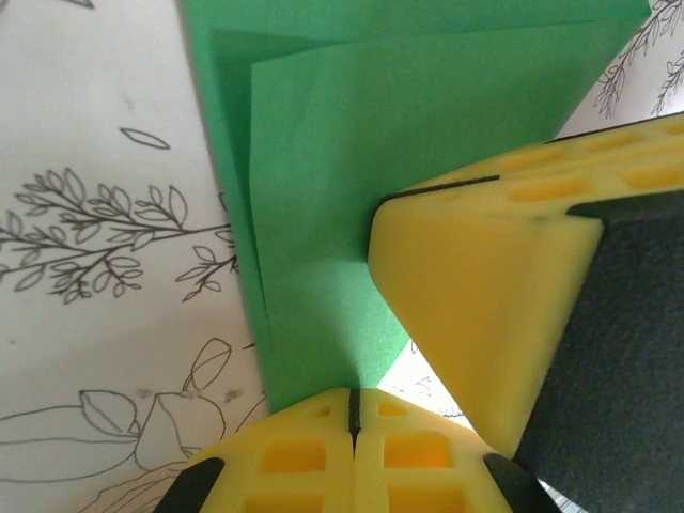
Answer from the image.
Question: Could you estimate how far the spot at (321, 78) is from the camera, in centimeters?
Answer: Depth: 6.2 cm.

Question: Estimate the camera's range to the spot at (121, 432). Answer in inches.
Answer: The camera is 2.6 in from the spot at (121, 432).

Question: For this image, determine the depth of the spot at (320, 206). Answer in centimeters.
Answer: About 7.0 cm.

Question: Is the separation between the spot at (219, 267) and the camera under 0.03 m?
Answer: No.

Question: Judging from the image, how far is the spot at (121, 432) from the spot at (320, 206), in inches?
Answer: Roughly 1.9 in in a straight line.

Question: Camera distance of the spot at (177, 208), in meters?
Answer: The depth is 0.059 m.

